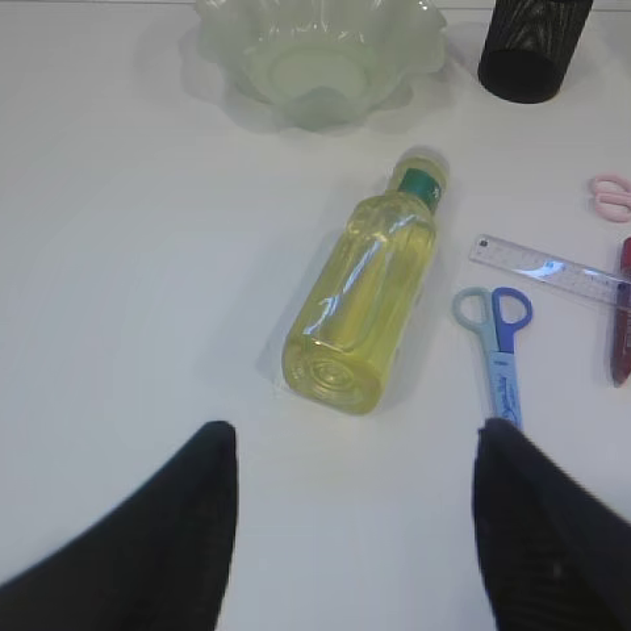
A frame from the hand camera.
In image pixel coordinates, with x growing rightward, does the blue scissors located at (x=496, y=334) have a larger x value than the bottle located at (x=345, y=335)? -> yes
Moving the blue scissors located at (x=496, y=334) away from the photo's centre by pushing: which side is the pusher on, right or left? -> left
